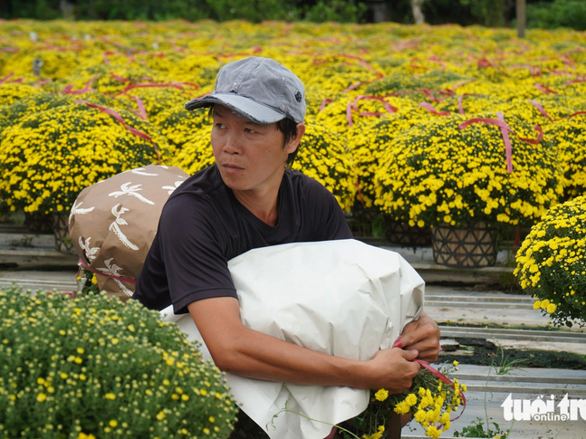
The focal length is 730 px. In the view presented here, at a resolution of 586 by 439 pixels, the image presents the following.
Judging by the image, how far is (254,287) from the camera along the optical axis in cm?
200

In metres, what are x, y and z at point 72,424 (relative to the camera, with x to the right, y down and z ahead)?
(-0.44, 0.41, 1.46)

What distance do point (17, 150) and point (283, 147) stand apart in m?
2.67

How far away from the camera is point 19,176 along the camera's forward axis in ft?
14.2

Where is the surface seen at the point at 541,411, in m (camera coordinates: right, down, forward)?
(0.92, 0.71, 2.70)

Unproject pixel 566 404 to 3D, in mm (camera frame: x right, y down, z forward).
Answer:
(1025, 693, 2744)

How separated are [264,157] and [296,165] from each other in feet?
6.90

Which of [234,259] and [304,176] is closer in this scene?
[234,259]

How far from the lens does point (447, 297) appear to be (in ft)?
13.3

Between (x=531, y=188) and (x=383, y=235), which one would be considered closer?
(x=531, y=188)

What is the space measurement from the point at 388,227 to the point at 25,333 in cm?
361

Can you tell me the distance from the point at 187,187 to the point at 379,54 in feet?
29.8

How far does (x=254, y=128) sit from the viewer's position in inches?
84.2

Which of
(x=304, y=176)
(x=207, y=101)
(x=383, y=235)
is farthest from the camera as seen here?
(x=383, y=235)

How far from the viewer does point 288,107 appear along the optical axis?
215cm

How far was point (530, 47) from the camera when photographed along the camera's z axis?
43.4ft

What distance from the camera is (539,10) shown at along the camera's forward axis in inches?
1151

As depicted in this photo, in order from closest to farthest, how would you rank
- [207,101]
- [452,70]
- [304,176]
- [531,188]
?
[207,101]
[304,176]
[531,188]
[452,70]

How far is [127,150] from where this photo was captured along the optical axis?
14.3 ft

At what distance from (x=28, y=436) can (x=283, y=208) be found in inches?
43.8

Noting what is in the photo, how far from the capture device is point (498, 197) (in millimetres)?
4176

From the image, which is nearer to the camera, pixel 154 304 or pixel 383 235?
pixel 154 304

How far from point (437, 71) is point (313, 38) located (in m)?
8.11
